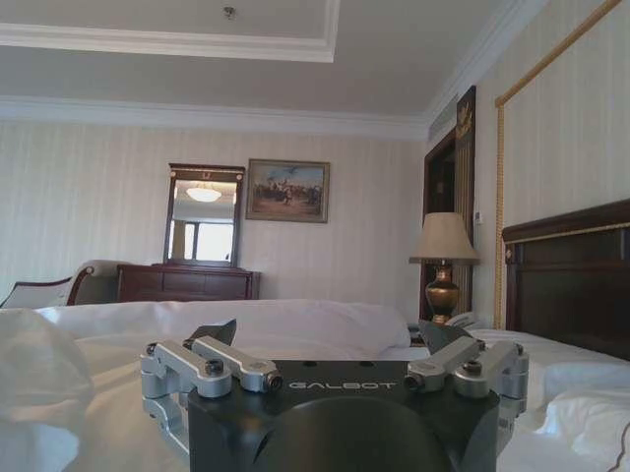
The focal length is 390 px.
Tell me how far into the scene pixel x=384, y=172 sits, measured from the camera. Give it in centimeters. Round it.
Pixel x=384, y=172 sits about 376 centimeters away.
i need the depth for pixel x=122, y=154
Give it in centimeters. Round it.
Close to 376 centimeters.
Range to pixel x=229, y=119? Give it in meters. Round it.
Around 3.80 meters.
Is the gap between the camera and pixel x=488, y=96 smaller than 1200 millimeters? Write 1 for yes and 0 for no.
0
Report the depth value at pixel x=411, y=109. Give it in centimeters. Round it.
Roughly 360 centimeters from the viewpoint.
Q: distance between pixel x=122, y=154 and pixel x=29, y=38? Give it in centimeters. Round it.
It's about 116 centimeters.
